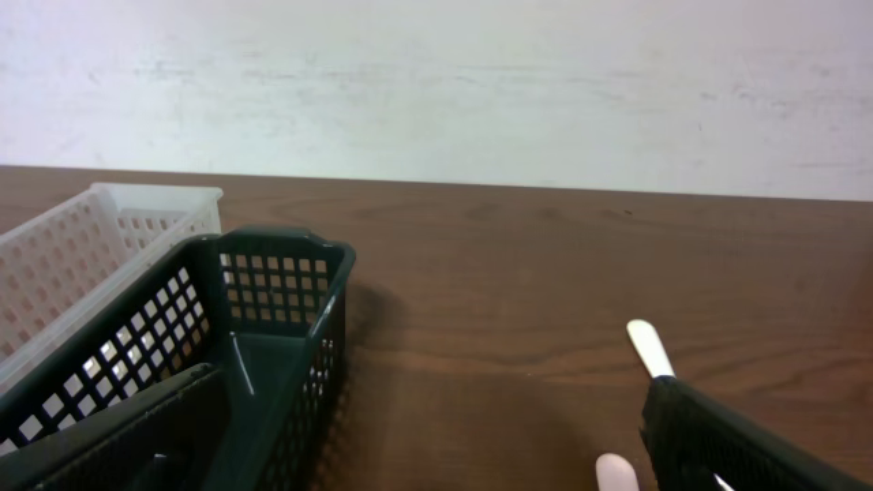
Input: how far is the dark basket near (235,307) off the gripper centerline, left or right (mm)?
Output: Should be 155 millimeters to the left.
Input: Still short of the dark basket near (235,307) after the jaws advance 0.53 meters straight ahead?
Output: no
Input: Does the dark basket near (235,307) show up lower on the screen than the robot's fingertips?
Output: No.
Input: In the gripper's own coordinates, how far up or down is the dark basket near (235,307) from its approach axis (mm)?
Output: Move the gripper 116 millimeters down.
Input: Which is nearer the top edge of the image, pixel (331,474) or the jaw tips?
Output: The jaw tips are nearer the top of the image than pixel (331,474).
